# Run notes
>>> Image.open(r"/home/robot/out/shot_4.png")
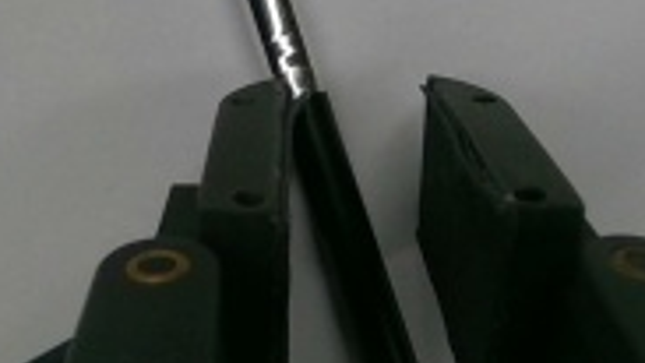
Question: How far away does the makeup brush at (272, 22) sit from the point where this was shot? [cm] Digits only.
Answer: 11.3

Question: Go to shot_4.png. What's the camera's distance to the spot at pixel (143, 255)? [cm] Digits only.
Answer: 7.2

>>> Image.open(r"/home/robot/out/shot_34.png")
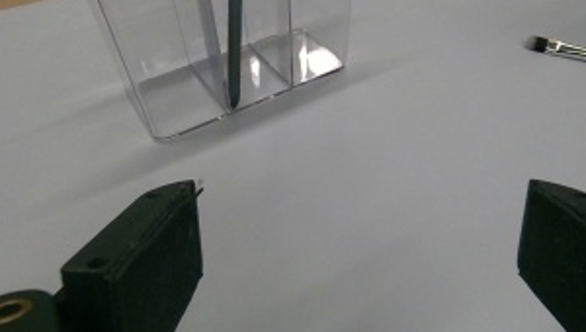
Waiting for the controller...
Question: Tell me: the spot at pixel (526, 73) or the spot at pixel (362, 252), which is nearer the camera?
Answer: spot at pixel (362, 252)

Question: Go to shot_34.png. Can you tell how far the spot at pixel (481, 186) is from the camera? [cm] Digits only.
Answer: 20.7

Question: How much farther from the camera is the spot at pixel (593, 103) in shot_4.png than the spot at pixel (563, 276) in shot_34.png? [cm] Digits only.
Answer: 3.6

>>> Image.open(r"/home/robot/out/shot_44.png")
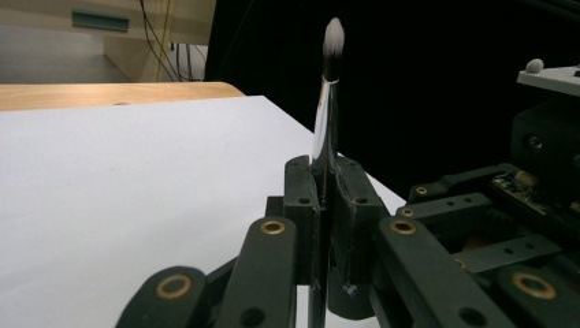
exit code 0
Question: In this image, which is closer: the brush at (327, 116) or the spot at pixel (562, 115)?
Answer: brush at (327, 116)

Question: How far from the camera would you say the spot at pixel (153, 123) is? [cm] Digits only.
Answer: 38.2

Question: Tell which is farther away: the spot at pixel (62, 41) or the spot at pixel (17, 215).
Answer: spot at pixel (62, 41)

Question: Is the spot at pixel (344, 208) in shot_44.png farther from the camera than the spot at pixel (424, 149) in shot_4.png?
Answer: No

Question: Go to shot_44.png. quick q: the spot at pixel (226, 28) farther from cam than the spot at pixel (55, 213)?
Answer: Yes

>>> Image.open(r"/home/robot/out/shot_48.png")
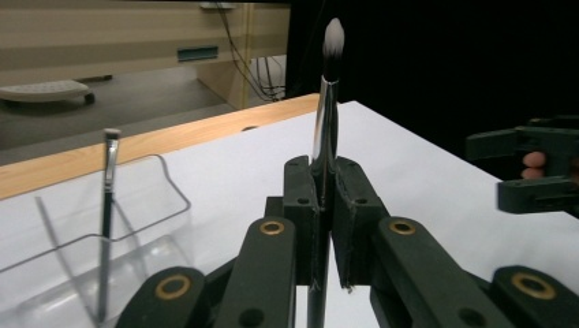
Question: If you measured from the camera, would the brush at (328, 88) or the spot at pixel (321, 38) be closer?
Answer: brush at (328, 88)

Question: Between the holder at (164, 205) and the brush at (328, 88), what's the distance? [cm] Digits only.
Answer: 21.9

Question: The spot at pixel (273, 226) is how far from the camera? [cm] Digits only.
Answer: 7.3

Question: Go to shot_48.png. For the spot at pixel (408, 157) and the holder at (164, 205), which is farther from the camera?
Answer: spot at pixel (408, 157)

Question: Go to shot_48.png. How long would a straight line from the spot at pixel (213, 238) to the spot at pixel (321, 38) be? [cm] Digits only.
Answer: 131.8

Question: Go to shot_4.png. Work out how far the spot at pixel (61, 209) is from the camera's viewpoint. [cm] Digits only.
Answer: 11.1

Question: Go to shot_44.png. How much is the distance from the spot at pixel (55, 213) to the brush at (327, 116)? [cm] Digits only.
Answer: 25.2

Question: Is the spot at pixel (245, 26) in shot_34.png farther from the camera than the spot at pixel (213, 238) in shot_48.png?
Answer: No

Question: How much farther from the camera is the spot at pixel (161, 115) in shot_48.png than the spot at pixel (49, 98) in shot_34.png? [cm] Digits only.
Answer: 139.0

